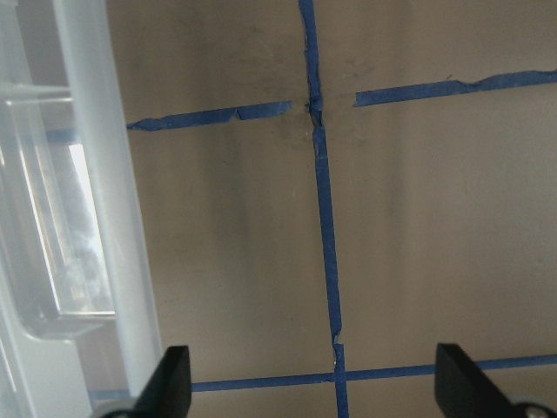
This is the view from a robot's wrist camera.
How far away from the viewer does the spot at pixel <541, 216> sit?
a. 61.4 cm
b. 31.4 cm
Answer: b
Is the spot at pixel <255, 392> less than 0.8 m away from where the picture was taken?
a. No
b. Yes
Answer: b
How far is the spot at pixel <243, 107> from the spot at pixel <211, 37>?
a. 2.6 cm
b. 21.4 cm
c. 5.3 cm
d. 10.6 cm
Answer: c
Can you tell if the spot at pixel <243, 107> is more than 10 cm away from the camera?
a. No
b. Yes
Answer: b
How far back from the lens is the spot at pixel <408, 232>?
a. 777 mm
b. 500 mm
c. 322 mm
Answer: c
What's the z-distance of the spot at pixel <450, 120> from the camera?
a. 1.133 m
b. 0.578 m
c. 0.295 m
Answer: c
